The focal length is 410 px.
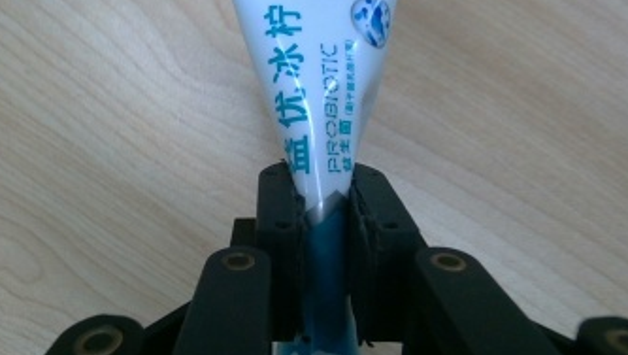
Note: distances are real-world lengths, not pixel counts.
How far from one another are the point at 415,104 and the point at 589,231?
79 mm

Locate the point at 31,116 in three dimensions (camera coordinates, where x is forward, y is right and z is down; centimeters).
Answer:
(14.9, -10.9, -2.4)

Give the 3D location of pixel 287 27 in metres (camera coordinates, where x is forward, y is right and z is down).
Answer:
(0.080, -0.005, -0.030)

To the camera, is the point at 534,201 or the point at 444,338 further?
the point at 534,201

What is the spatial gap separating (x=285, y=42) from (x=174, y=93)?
8.8 cm

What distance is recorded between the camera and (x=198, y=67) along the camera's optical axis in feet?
0.51

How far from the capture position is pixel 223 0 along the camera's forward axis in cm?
16.0

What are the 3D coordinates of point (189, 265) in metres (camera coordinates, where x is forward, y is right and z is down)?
(0.148, -0.046, 0.032)

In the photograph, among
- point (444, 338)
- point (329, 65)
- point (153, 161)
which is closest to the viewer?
point (444, 338)

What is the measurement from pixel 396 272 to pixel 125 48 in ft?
0.45

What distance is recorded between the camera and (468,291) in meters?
0.07

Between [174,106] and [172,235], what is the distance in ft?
0.16

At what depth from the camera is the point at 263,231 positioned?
0.08m

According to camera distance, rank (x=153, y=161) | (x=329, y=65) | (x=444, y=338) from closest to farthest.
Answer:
(x=444, y=338) < (x=329, y=65) < (x=153, y=161)

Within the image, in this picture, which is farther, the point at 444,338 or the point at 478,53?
the point at 478,53

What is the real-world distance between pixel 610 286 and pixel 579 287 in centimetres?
1.1

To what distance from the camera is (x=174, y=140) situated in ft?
0.50

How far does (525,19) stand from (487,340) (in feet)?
0.50

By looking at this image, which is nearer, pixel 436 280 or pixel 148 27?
pixel 436 280

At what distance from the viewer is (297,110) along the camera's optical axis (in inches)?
3.31

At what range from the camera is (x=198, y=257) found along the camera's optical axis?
0.15 meters

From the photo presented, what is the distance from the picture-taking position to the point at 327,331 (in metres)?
0.09

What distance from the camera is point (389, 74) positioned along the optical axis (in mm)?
161
